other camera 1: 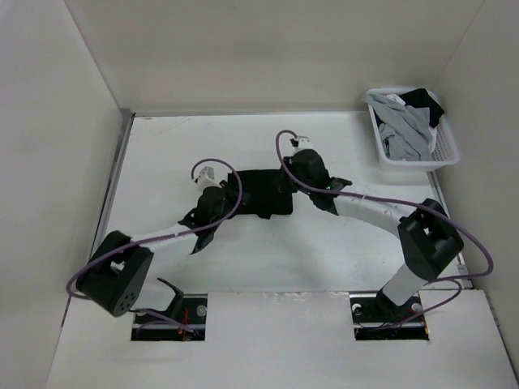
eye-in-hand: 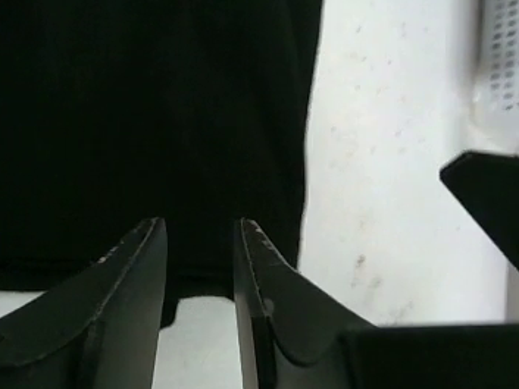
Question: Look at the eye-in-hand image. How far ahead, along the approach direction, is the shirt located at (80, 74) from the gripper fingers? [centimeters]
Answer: Roughly 8.2 cm ahead of the tips.

